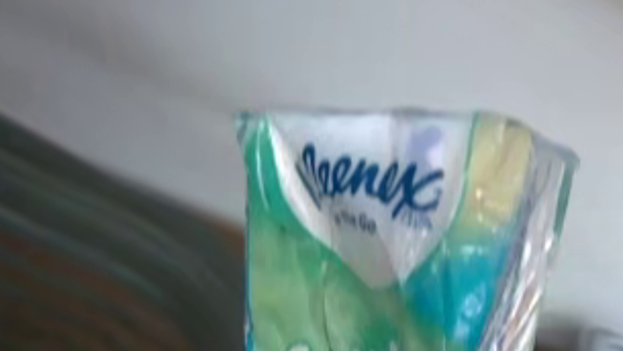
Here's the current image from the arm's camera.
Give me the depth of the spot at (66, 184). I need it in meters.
0.616 m
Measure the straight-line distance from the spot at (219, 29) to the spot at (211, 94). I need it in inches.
2.4 in
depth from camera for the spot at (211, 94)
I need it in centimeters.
55.0 cm
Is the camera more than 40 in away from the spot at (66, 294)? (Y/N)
N
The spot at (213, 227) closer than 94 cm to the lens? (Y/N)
Y
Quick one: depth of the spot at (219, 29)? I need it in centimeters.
50.8 cm
